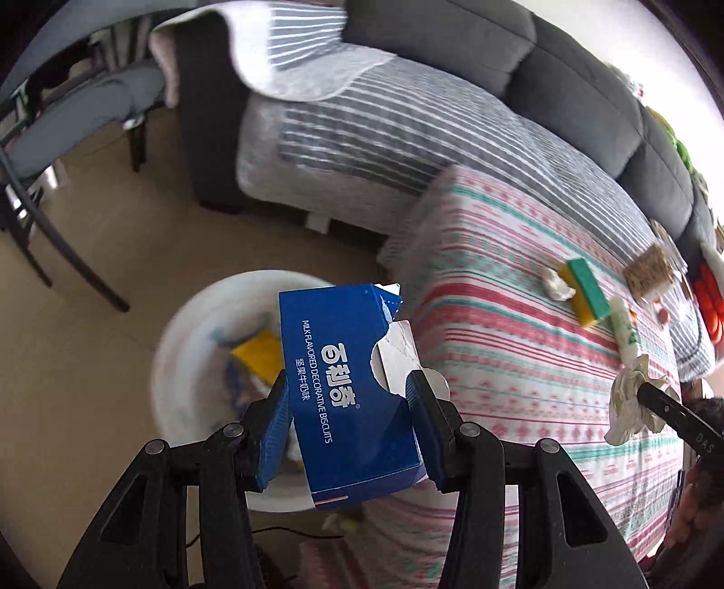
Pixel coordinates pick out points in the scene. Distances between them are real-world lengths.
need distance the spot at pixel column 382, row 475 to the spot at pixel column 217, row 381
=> 217 mm
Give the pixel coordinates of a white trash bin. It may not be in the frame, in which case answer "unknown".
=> column 190, row 345
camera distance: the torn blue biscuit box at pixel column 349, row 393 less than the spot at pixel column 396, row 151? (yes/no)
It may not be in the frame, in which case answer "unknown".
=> yes
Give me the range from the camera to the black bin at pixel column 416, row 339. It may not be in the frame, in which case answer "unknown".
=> unknown
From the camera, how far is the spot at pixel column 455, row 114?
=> 362 mm
